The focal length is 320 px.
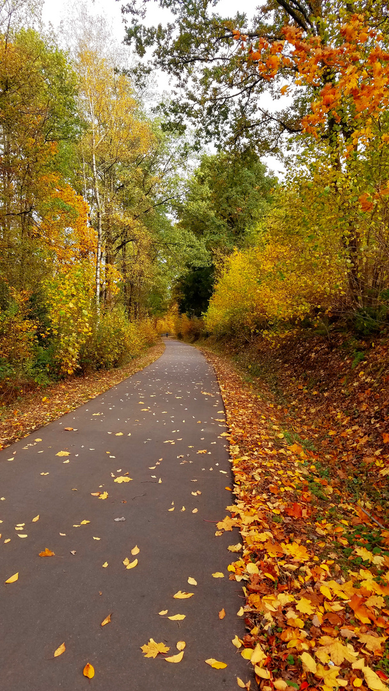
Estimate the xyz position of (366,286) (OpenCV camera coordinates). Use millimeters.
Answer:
(3504, -1203, 6543)

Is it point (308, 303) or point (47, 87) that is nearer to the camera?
point (308, 303)

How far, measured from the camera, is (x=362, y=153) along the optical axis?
5387 millimetres

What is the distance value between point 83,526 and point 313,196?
22.0ft

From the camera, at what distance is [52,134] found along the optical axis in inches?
459

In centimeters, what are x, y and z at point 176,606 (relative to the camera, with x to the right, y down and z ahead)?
(-13, 191, 235)

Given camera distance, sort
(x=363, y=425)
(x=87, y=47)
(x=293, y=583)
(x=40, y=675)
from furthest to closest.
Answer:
(x=87, y=47)
(x=363, y=425)
(x=293, y=583)
(x=40, y=675)

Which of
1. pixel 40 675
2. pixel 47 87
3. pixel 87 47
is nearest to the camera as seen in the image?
pixel 40 675

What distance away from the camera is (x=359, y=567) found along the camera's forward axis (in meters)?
2.87

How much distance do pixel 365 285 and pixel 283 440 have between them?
3.58m

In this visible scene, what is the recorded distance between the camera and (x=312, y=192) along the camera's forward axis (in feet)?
21.0

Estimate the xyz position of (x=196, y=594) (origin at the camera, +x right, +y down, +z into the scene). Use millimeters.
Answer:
(17, 1903, 2459)

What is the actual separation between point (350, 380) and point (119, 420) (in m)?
4.80

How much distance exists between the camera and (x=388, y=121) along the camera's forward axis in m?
4.86

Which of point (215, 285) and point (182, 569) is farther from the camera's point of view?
point (215, 285)

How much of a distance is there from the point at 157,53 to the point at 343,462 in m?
10.7

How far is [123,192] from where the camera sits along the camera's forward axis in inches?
624

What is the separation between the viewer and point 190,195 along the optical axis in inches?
744

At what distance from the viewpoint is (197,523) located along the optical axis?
3.33 m

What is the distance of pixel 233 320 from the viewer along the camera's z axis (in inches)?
707

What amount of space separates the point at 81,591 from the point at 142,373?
10.1 m

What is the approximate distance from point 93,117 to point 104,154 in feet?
4.27
